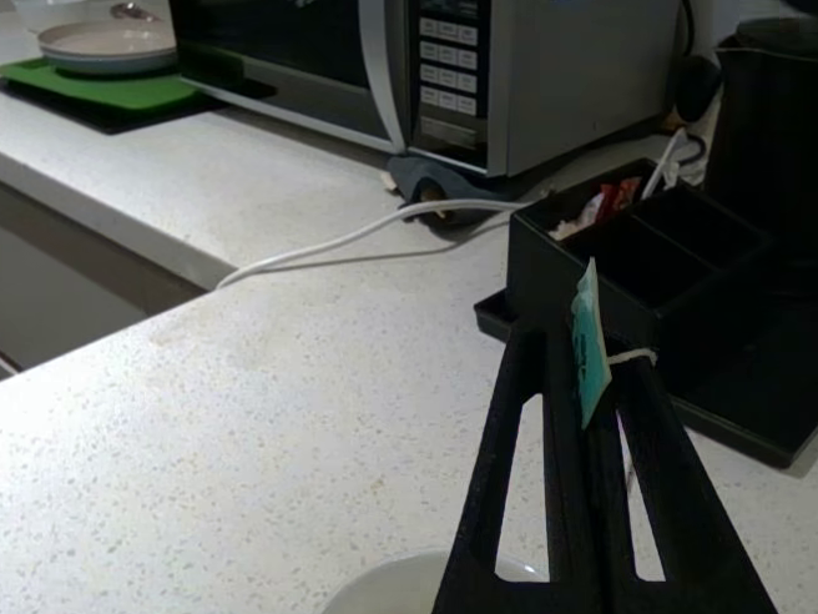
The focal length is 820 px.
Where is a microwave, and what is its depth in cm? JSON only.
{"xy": [447, 35], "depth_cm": 68.3}
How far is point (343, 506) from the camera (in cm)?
42.9
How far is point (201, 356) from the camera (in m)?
0.54
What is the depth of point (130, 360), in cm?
53.3
